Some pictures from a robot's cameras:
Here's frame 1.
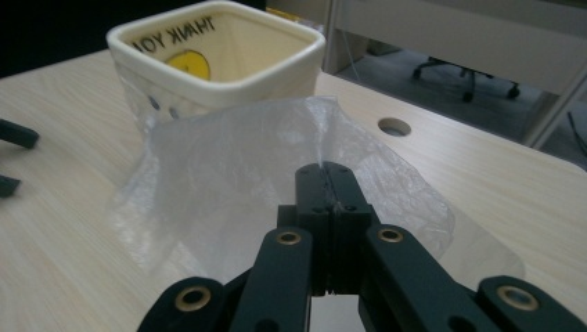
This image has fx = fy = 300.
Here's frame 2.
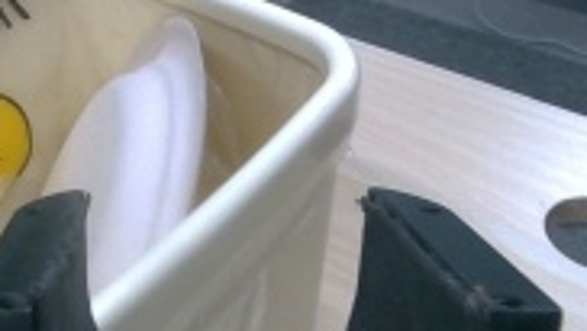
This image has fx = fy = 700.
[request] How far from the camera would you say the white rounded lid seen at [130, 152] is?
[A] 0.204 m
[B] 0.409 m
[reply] [A] 0.204 m
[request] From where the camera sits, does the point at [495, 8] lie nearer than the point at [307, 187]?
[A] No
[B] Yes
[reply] [A] No
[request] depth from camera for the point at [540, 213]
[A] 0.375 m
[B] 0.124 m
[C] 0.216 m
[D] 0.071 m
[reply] [A] 0.375 m
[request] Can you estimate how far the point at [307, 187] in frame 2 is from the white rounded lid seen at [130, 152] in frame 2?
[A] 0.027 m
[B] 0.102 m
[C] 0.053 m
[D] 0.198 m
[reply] [C] 0.053 m
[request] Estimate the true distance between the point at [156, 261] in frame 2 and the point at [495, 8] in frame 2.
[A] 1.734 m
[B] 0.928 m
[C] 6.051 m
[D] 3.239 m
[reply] [A] 1.734 m
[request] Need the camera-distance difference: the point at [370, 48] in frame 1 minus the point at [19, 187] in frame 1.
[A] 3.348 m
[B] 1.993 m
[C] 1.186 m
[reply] [B] 1.993 m
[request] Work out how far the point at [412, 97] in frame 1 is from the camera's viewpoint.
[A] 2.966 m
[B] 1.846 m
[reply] [B] 1.846 m
